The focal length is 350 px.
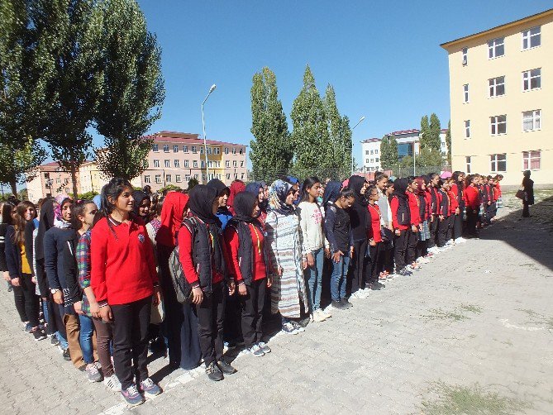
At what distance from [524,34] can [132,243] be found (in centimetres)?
3279

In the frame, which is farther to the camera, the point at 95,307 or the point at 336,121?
the point at 336,121

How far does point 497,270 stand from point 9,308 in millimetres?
9126

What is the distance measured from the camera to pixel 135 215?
128 inches

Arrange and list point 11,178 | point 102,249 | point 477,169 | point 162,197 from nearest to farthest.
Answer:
point 102,249 < point 162,197 < point 11,178 < point 477,169

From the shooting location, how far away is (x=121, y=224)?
3028mm

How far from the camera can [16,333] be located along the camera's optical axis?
5.07 m

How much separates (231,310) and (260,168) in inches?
1162

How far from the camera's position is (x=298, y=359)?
12.3 feet

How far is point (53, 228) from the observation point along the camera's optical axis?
3.61 metres

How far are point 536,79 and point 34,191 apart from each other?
220 feet

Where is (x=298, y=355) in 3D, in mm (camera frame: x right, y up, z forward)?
(244, -1624, 3832)

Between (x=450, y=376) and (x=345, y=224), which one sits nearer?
(x=450, y=376)

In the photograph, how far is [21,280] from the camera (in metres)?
4.89

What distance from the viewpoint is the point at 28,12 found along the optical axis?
46.1ft

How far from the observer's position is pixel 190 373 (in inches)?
142

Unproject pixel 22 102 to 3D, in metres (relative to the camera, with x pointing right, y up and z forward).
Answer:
(-9.97, 4.11, 13.74)

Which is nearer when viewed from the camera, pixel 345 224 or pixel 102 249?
pixel 102 249

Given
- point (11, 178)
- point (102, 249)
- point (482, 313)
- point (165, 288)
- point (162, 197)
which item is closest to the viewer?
point (102, 249)

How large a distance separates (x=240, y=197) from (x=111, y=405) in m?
2.31

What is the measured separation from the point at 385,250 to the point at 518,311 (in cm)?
238

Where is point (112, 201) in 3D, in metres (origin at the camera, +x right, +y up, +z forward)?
(-1.40, 0.05, 2.98)

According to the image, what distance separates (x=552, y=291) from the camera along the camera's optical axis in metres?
5.40
